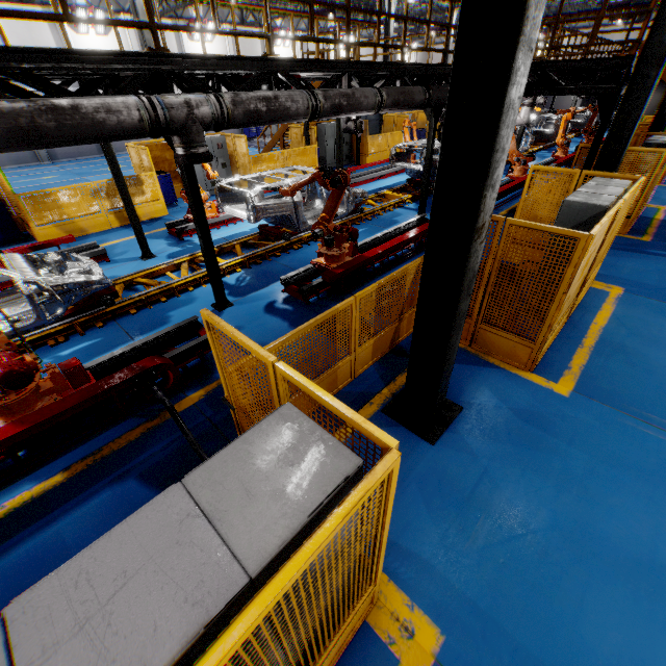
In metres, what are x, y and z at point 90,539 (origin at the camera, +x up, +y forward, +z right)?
(-2.16, 3.48, -2.54)

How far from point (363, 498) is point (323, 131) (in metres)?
20.2

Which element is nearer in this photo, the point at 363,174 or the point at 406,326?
the point at 406,326

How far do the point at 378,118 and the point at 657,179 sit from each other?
2501 centimetres

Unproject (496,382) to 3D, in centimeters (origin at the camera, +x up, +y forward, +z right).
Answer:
(-77, 516, 254)

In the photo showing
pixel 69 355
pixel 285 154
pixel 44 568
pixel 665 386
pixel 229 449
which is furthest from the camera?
pixel 285 154

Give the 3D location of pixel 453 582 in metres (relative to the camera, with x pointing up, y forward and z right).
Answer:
(-2.33, 3.11, 1.12)

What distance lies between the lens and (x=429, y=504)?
12.1 feet

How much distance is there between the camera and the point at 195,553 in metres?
1.38

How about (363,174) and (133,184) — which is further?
(363,174)

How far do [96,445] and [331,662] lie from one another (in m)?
3.75

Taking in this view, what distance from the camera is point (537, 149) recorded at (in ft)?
70.6

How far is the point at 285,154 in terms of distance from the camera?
15.3 m

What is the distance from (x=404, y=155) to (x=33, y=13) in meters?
13.0

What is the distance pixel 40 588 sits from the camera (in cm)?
129

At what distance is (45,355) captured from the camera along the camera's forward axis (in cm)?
597

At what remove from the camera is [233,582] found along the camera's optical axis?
1297mm

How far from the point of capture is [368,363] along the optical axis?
216 inches

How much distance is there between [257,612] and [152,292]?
736cm

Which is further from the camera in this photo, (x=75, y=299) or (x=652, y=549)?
(x=75, y=299)

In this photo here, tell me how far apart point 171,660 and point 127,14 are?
34334 millimetres

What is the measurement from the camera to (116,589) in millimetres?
1286

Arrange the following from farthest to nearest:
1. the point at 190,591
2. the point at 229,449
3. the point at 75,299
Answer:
the point at 75,299
the point at 229,449
the point at 190,591
